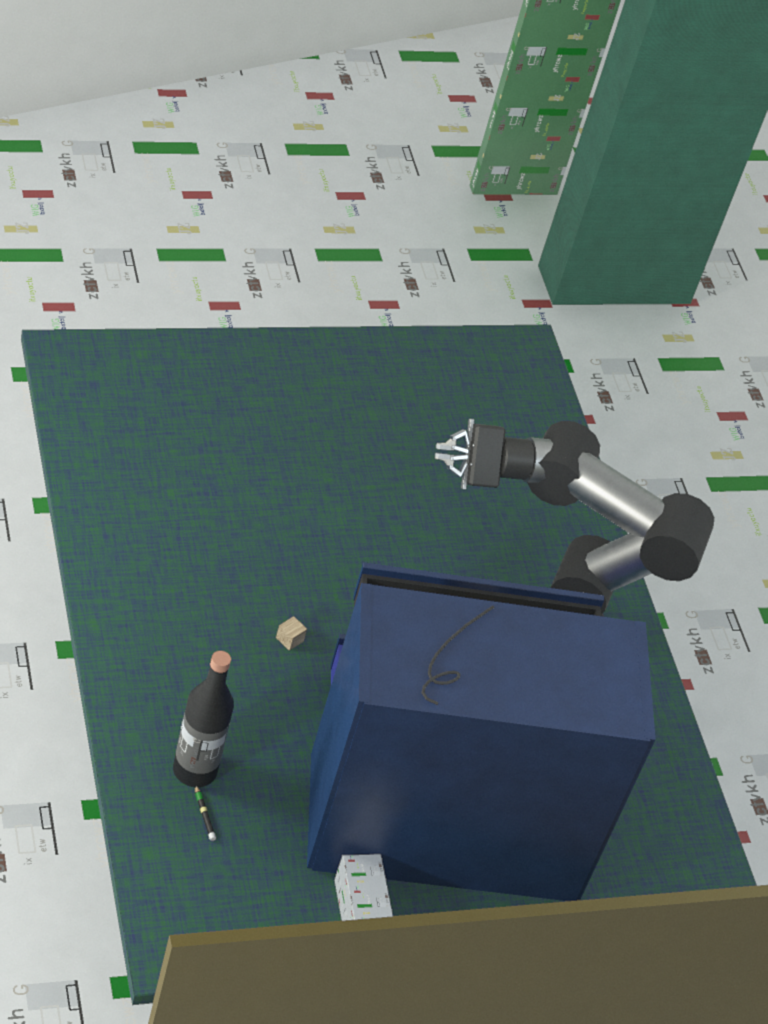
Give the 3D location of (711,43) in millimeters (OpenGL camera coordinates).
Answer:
(739, 1057, -5375)

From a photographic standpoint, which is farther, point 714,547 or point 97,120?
point 97,120

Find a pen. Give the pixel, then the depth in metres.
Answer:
(205, 814), 3.935 metres

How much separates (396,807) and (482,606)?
13.70 inches

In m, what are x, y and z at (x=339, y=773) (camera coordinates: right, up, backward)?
(-0.070, -0.409, -3.722)

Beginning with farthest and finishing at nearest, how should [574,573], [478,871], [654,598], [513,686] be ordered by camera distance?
[654,598], [574,573], [478,871], [513,686]

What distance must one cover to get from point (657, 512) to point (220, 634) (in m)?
0.797

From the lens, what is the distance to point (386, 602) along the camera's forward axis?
3.729 metres

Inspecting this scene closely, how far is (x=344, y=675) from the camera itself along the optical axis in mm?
3789

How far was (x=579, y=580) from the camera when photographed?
4195 mm

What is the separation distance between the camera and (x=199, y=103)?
6177mm

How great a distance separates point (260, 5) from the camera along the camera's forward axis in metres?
6.166

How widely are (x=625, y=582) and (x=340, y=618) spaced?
51.7cm

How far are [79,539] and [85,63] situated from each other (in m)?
2.085

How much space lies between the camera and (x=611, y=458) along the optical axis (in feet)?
18.365

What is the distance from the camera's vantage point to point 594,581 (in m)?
4.195

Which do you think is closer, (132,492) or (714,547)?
(132,492)

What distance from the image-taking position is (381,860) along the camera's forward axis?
12.682 feet
